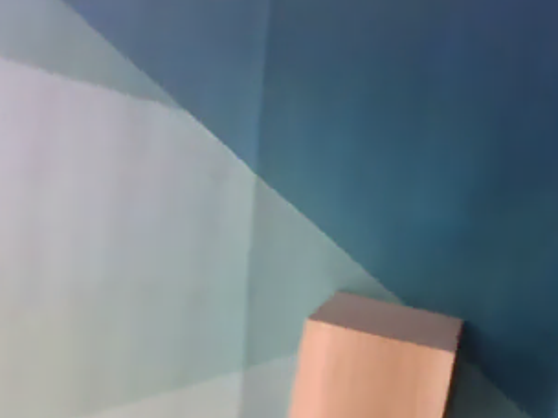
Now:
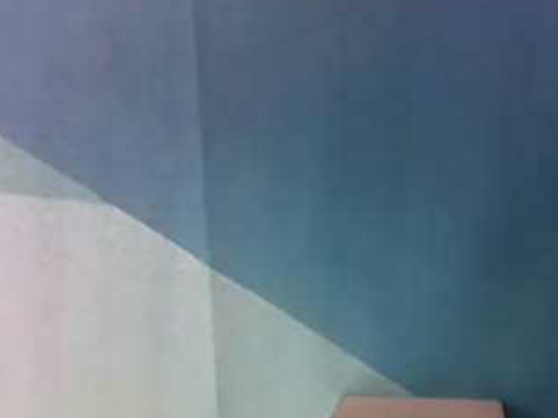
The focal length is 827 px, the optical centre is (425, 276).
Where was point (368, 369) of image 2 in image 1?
[366, 274]
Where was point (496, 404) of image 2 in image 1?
[459, 321]
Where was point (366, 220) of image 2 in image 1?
[383, 155]
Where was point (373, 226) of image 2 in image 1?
[388, 161]
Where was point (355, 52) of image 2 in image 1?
[394, 16]
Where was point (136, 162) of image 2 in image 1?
[209, 81]
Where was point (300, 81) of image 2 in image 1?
[346, 34]
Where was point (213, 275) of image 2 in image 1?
[256, 181]
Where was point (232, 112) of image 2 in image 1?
[289, 52]
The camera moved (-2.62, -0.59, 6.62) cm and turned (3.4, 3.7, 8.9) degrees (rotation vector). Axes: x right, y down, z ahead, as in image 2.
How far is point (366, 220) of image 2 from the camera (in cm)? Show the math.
In image 1: (383, 155)
Lens distortion: small
Corrected for the turn = (383, 155) rotated by (-3.4, -3.7, -8.9) degrees = (315, 216)
Disparity in x = 315 - 366 = -51 px
Pixels from centre = 315 - 425 = -110 px
Depth = (focal length * move right - pixels from centre * move ahead) / disparity = (827 * (-2.62) - (-110) * 6.62) / (-51) = (-2166.74 - (-728.2)) / (-51) = -1438.54 / (-51) = 28.2 cm
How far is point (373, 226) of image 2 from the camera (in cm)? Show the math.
In image 1: (388, 161)
Lens distortion: small
Corrected for the turn = (388, 161) rotated by (-3.4, -3.7, -8.9) degrees = (321, 221)
Disparity in x = 321 - 373 = -52 px
Pixels from centre = 321 - 425 = -104 px
Depth = (focal length * move right - pixels from centre * move ahead) / disparity = (827 * (-2.62) - (-104) * 6.62) / (-52) = (-2166.74 - (-688.48)) / (-52) = -1478.26 / (-52) = 28.4 cm
